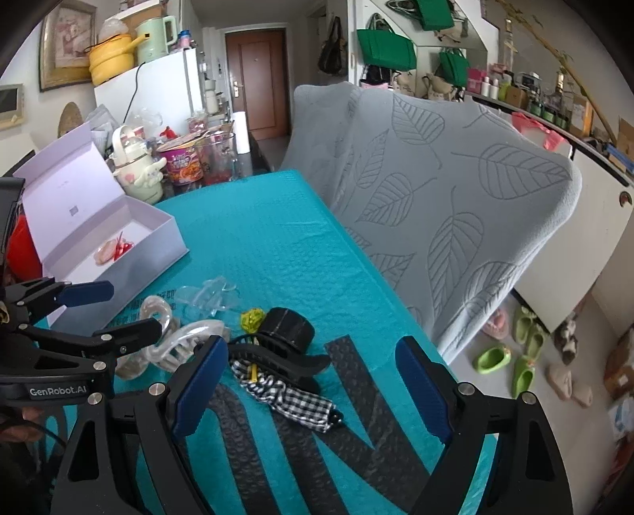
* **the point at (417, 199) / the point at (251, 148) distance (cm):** 55.6
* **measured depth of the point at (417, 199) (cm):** 36.0
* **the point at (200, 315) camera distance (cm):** 23.0
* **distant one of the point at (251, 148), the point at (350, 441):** point at (251, 148)
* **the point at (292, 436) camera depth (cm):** 15.0
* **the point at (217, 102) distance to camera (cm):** 142.3
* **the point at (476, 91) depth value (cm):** 90.1
